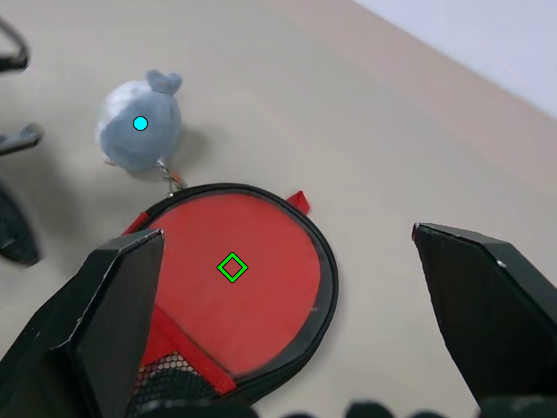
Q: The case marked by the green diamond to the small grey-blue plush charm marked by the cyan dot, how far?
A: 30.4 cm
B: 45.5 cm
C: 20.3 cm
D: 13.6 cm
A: D
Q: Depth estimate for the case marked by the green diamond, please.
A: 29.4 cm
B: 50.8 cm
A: A
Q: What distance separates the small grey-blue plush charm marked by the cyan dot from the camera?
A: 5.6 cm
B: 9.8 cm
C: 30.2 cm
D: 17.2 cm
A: C
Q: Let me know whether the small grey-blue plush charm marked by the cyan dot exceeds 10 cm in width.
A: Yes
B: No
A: B
